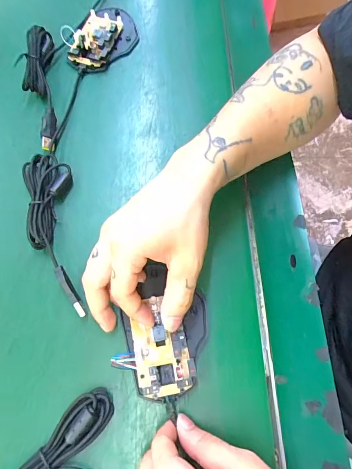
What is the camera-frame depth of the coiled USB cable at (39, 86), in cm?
35.8
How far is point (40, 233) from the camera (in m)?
0.292
